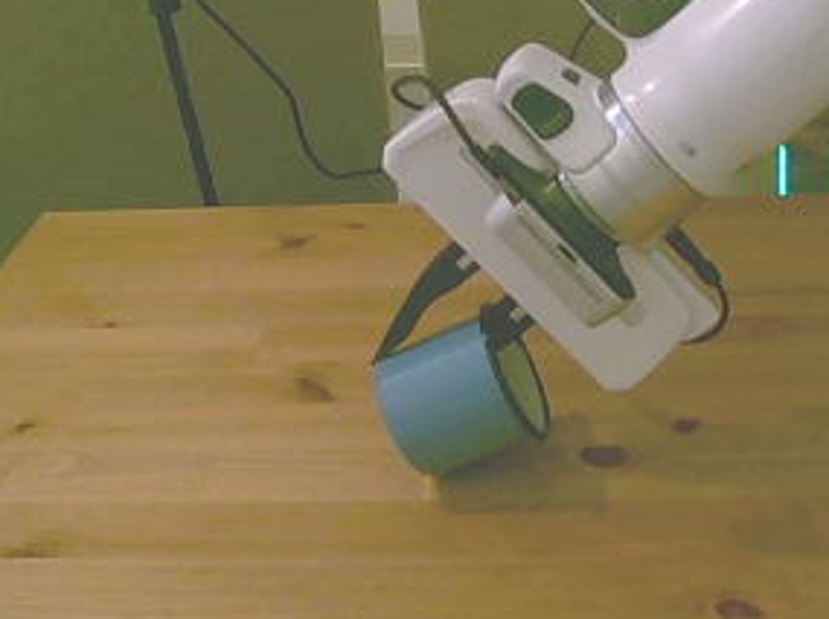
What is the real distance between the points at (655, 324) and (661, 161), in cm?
10.6
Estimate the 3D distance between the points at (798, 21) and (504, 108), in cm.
15.6
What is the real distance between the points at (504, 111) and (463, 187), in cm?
5.2
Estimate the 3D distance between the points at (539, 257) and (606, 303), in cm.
4.6
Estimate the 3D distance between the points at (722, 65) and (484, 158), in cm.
14.0
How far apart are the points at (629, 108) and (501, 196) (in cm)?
9.0
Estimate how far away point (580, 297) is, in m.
0.647
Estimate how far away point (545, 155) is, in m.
0.607
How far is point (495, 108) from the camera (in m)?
0.601
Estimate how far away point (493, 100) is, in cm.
60.1
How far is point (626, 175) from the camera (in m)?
0.589
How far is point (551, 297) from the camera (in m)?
0.649
